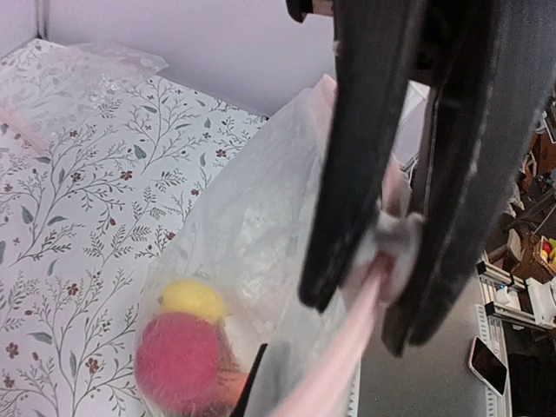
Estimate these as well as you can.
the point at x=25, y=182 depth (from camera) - 30.9 centimetres
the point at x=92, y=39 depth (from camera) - 53.9 centimetres
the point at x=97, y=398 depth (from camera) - 21.9 centimetres
